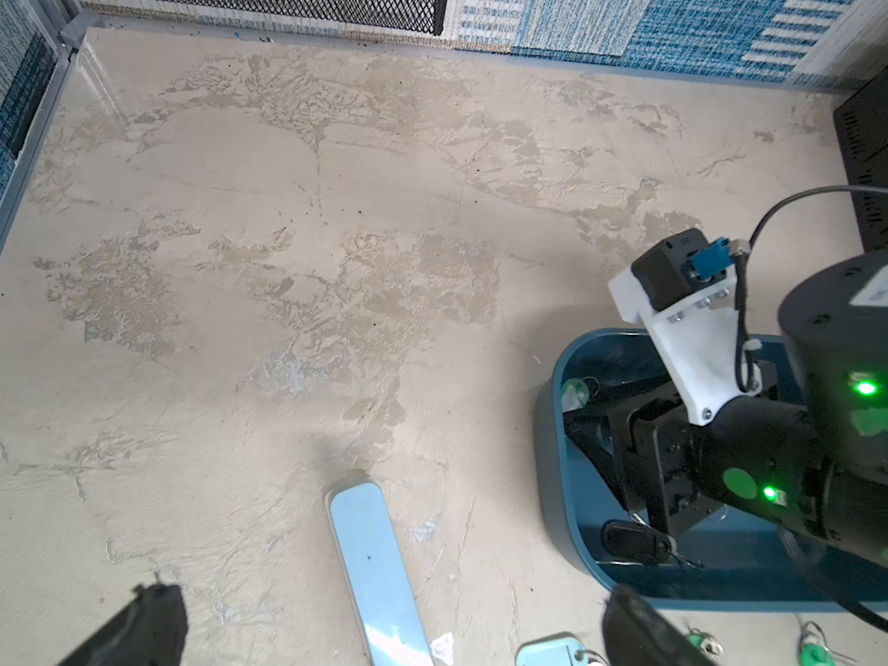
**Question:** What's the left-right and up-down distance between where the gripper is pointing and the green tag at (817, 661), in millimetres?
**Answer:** Relative to where the gripper currently aims, the green tag at (817, 661) lies 294 mm right and 224 mm down.

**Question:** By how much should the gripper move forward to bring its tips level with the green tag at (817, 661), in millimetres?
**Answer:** The axial distance from the jaws to the green tag at (817, 661) is 119 mm.

